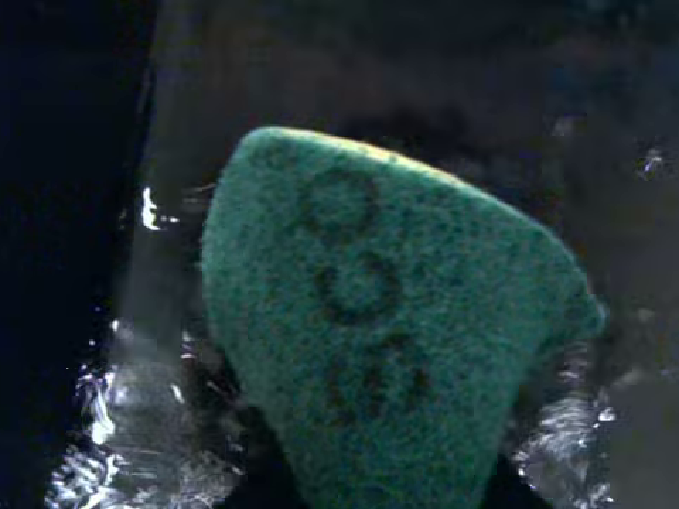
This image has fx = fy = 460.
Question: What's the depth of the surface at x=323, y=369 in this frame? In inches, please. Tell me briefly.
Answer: Roughly 2.7 in.

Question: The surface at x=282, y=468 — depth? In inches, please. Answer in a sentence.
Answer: The depth is 2.6 in.

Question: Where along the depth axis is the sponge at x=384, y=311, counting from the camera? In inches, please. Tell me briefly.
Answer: 2.7 in from the camera.

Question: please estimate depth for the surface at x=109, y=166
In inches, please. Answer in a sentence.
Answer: It's roughly 3.7 in from the lens.

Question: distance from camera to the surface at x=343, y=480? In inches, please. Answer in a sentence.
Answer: It's roughly 2.7 in from the lens.

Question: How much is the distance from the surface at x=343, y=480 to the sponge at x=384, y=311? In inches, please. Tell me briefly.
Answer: About 1.0 in, straight-line.

